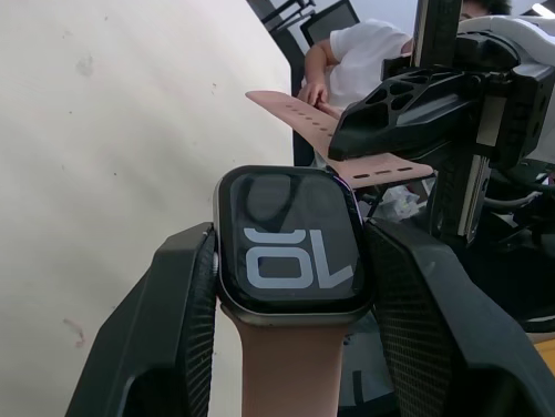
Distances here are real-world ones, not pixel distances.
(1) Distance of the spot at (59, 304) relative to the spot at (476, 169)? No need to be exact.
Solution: Approximately 0.17 m
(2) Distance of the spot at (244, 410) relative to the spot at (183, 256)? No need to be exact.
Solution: Approximately 0.04 m
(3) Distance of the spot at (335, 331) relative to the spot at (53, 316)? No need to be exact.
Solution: Approximately 0.11 m
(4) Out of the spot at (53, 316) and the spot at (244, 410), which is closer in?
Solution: The spot at (244, 410)
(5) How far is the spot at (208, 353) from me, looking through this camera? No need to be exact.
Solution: Approximately 0.08 m
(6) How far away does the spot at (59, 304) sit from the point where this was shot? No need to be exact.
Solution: Approximately 0.15 m
